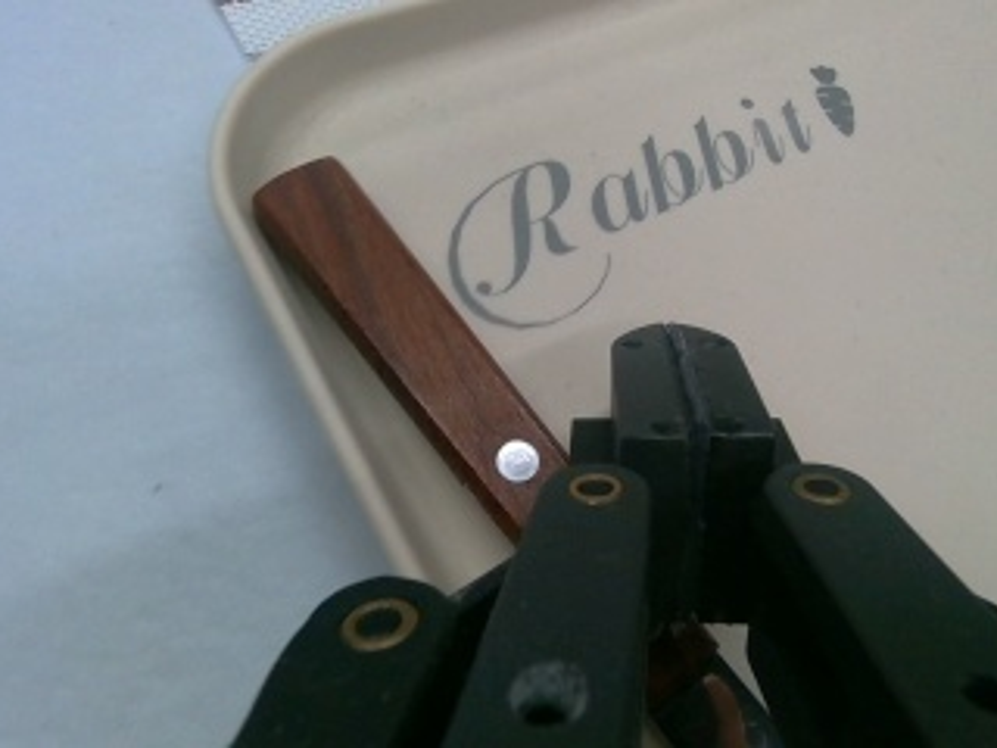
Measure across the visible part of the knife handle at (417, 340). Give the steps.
Real size ≈ 1.5 cm
Opposite edges: (378, 373), (453, 312)
Apparent size = √((453 - 378)² + (373 - 312)²) = 97 px
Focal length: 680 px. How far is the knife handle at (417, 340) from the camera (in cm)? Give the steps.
Distance from the camera = focal length · real size / apparent size = 680 · 1.5 / 97 = 10.5 cm
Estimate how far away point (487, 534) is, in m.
0.10
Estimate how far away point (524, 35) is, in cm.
14.2
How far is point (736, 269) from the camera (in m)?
0.13
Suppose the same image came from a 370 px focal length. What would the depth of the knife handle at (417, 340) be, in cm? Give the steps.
Distance from the camera = focal length · real size / apparent size = 370 · 1.5 / 97 = 5.7 cm
